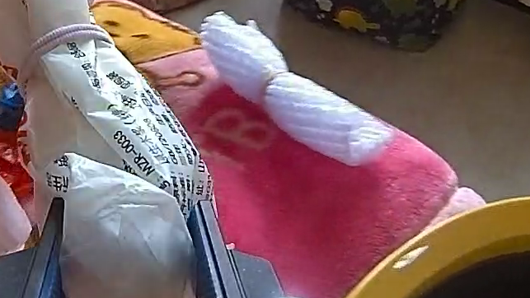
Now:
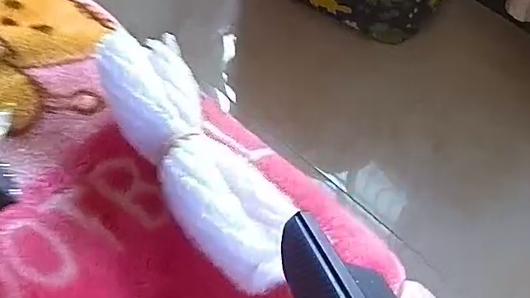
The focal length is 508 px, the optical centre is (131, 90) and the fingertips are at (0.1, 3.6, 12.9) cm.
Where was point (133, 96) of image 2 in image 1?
[236, 50]
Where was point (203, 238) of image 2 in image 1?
[303, 135]
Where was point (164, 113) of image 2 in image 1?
[261, 59]
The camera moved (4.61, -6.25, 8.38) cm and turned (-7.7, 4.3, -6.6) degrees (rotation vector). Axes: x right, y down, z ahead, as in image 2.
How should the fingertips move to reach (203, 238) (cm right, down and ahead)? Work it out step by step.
In image 1: (303, 135)
Lens distortion: small
Corrected for the turn = (303, 135) rotated by (7.7, -4.3, 6.6) degrees = (259, 83)
Disparity in y = 83 - 238 = -155 px
Pixels from centre = 83 - 90 = -7 px
Depth = (focal length × move down - pixels from centre × move ahead) / disparity = (508 × (-6.25) - (-7) × 8.38) / (-155) = (-3175 - (-58.66)) / (-155) = -3116.34 / (-155) = 20.1 cm
Right of the camera ≈ 3.0 cm
Down from the camera ≈ 6.1 cm
From the fingertips = (right, down, depth) - fingertips = (3.0, 6.1, 20.1) - (0.1, 3.6, 12.9) = (2.9, 2.5, 7.2) cm
Would closing now pinch that exact spot? no
